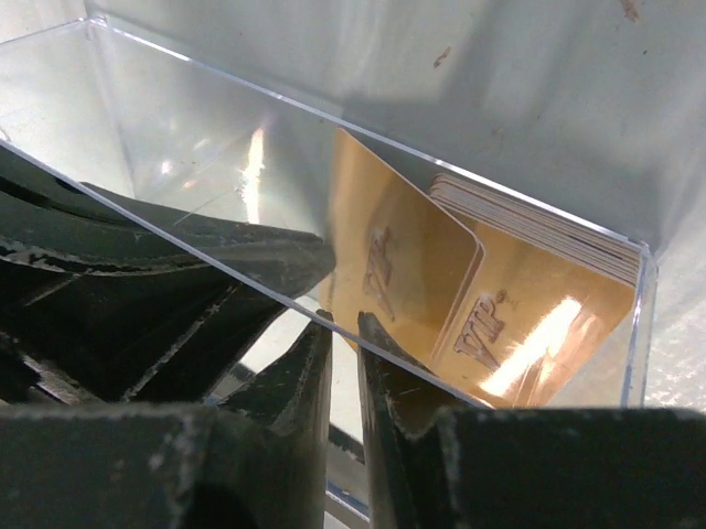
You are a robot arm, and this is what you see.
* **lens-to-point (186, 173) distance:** 19cm
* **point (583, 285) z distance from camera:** 13cm
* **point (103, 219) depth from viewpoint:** 12cm
